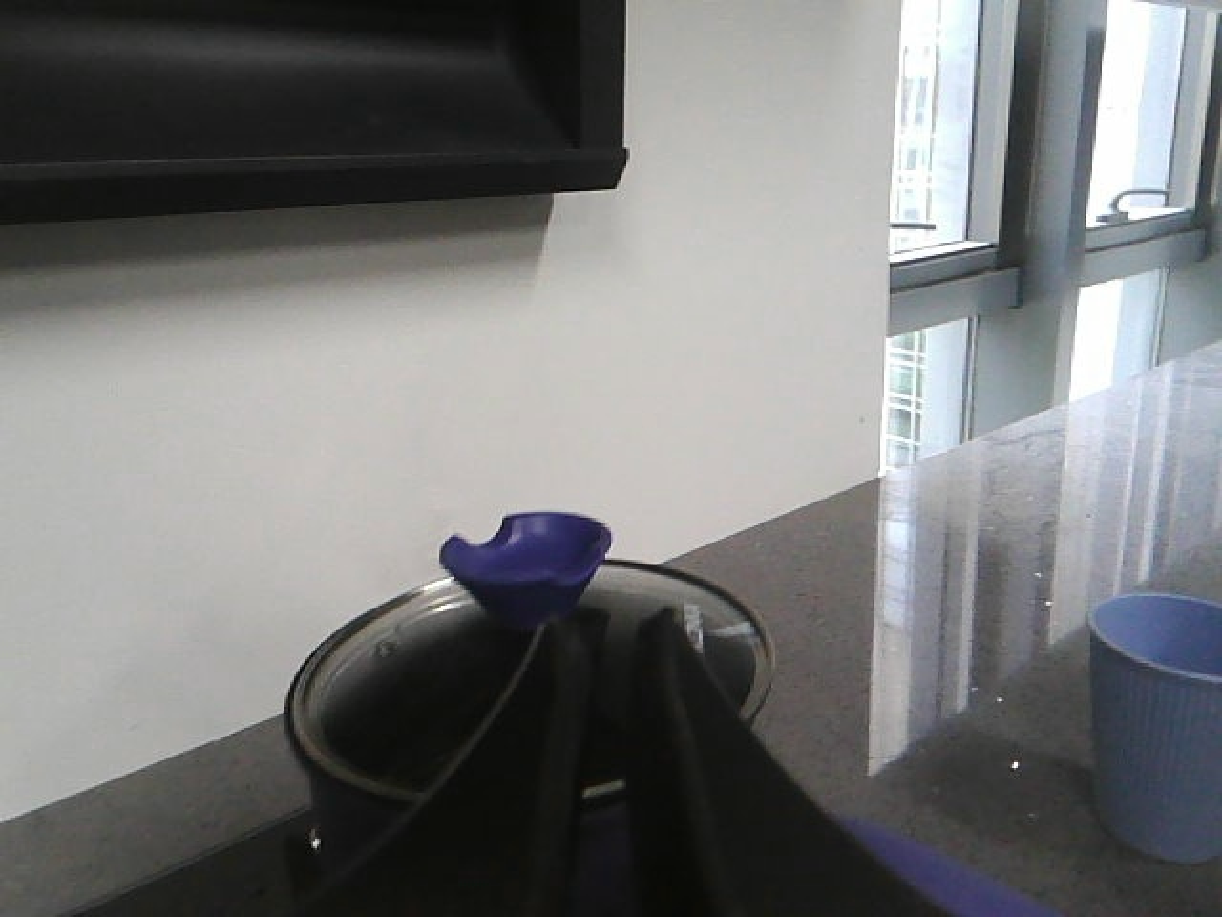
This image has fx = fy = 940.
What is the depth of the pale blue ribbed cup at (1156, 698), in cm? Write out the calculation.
Real size ≈ 12.1 cm
Edges: (1156, 595), (1156, 856)
Size in the image = 856 − 595 = 261 px
Depth = focal length × real size ÷ size in the image = 940 × 12.1 ÷ 261 = 43.6 cm
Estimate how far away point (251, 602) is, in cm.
53.1
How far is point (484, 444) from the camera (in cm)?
60.3
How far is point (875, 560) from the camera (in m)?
0.735
